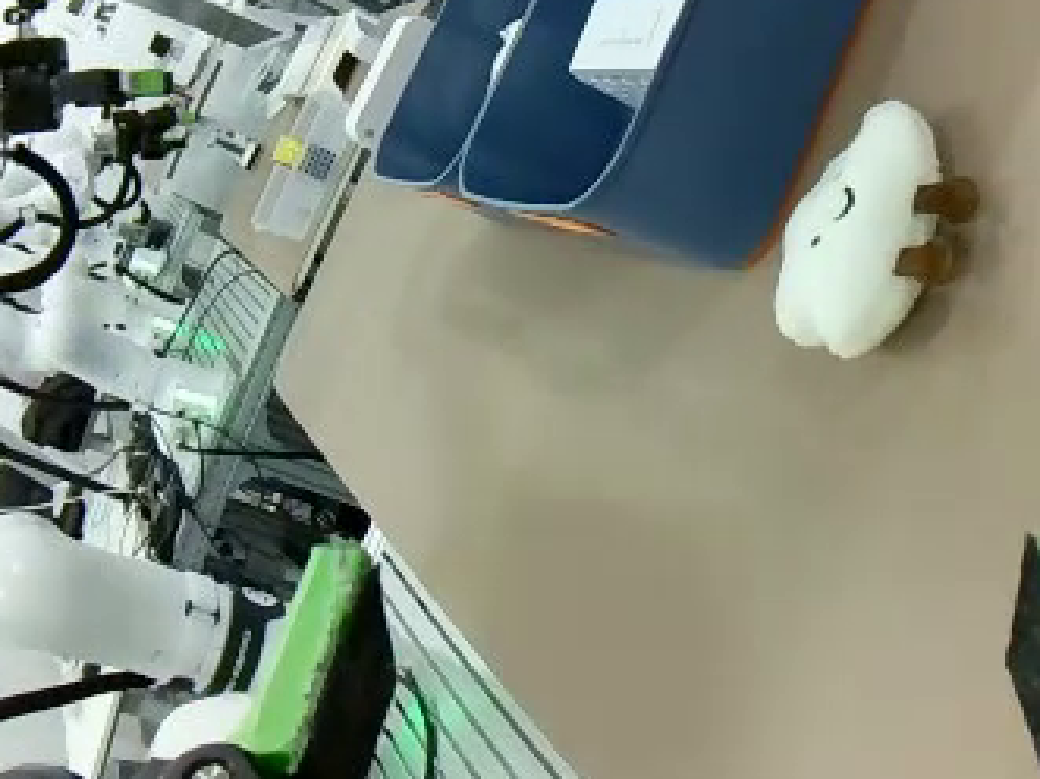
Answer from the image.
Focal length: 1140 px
**Question:** How far is the plush toy at (x=865, y=246) from where the picture was taken in cm? Reply in plain English.
**Answer:** It's about 41.7cm away.

**Question:** Measure longest side of the plush toy at (x=865, y=246). Report lengths in cm. Reply in plain English.
**Answer:** Maybe 8.9cm.

